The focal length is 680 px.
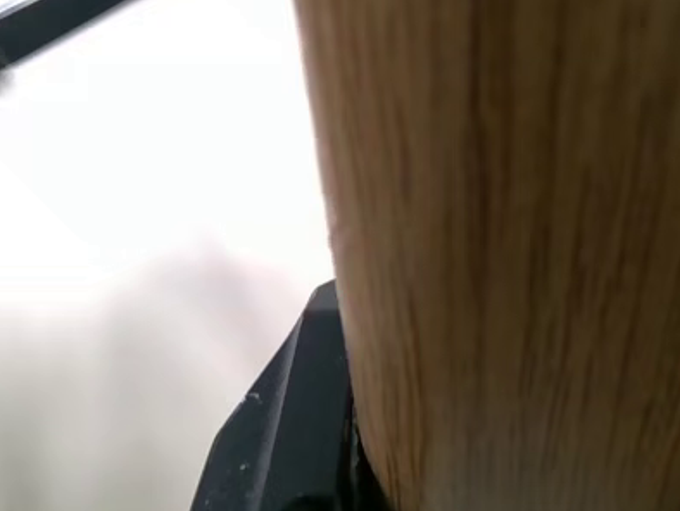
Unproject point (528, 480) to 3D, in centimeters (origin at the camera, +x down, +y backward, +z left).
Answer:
(1.9, -5.6, -1.6)

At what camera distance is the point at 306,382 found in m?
0.07

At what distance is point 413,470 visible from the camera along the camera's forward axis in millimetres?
59

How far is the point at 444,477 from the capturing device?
5.8 centimetres

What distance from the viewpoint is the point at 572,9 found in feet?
0.12

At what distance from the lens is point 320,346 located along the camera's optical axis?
70 millimetres

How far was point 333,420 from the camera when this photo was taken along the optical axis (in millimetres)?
62

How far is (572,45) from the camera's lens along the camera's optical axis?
0.04 metres

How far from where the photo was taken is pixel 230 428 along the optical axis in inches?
2.57

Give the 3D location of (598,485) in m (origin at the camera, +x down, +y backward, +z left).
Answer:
(0.019, -0.056, -0.022)

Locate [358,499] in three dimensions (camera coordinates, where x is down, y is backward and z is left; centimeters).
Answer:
(2.2, -6.1, -0.2)

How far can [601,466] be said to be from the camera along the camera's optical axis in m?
0.06
